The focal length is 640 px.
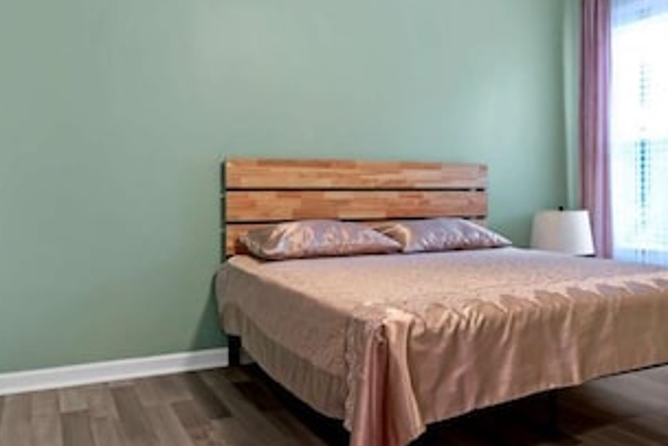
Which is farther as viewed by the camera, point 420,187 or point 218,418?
point 420,187

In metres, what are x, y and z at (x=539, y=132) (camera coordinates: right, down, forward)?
(1.58, -0.69, 4.66)

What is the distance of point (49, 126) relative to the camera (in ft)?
11.4

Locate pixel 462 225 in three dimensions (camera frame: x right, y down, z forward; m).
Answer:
(0.82, 0.01, 3.91)

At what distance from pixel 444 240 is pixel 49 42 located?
232 cm

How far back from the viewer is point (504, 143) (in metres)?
4.54

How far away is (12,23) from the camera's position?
11.1 feet

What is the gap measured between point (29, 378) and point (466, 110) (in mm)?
2987

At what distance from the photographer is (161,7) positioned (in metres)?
3.62

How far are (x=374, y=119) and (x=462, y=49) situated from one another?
2.88 ft

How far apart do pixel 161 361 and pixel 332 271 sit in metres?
1.28

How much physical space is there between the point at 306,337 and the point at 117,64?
2.03 m

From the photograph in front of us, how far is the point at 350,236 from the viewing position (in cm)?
358

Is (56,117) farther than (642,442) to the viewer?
Yes

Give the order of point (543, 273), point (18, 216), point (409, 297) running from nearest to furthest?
point (409, 297) → point (543, 273) → point (18, 216)

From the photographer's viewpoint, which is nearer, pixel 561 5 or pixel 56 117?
pixel 56 117

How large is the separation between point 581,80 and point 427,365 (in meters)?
3.42

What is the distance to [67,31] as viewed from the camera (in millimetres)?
3470

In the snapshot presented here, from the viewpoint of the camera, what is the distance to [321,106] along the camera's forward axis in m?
3.99

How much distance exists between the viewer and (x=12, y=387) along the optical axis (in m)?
3.44

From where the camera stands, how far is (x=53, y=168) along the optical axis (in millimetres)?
3482

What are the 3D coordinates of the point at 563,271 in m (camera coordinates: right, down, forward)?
(1.01, 0.21, 2.69)

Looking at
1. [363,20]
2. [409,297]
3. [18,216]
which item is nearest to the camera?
[409,297]
